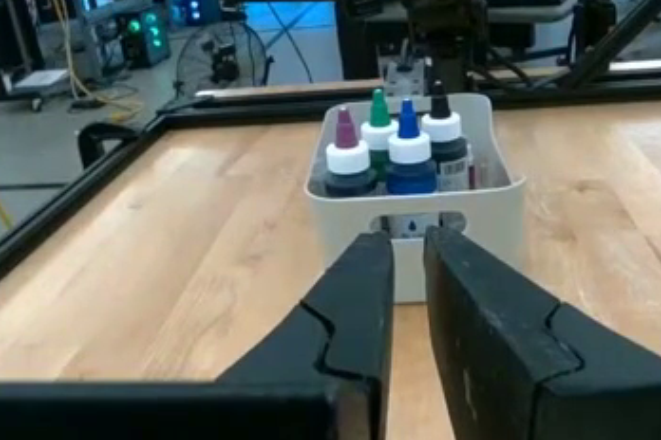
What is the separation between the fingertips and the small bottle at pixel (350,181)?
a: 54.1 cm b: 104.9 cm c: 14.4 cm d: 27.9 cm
d: 27.9 cm
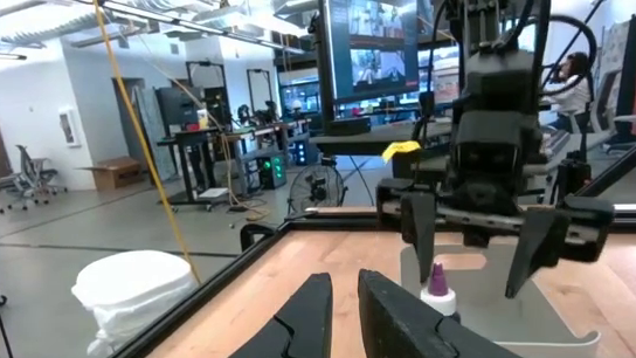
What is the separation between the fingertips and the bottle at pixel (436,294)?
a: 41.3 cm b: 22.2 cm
b: 22.2 cm
